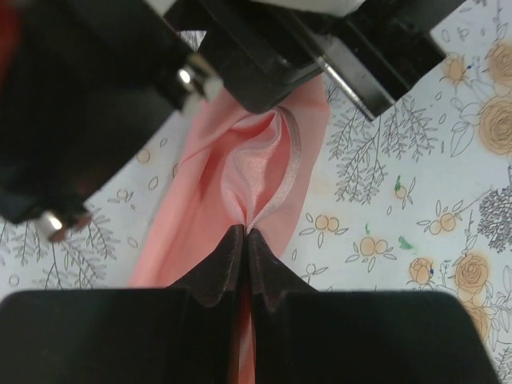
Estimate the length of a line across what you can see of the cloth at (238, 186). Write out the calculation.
Physical size ~ 7.8 cm
Edge pixels: (179, 163), (300, 211)
Size in pixels = sqrt((300 - 179)**2 + (211 - 163)**2) = 130 px
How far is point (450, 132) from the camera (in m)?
0.21
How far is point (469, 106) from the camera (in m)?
0.21
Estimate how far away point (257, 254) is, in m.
0.10
